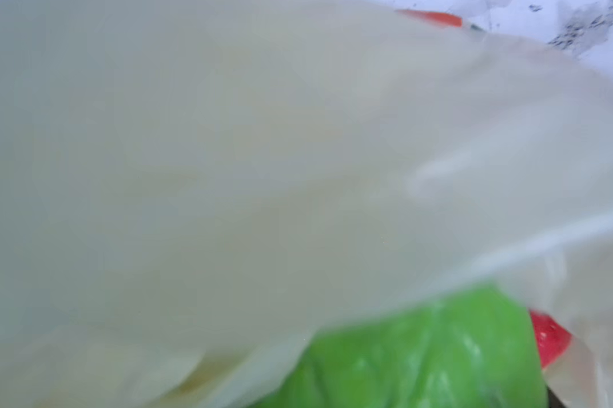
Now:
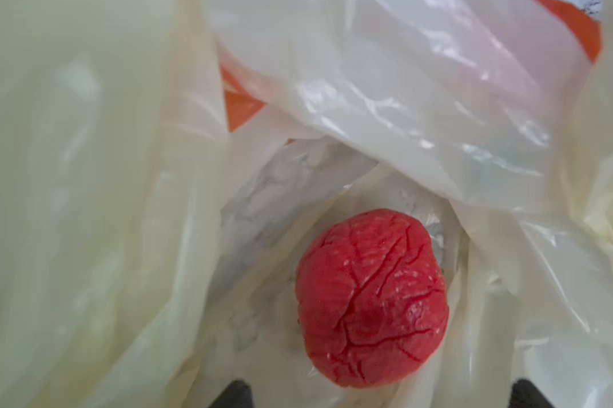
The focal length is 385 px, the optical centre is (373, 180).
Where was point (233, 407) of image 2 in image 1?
on the gripper
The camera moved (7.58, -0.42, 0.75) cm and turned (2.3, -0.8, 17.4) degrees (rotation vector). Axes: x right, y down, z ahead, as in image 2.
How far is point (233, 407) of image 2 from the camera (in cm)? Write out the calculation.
Match in image 1: it moves with the camera, so can't triangulate
Depth ≈ 8.2 cm
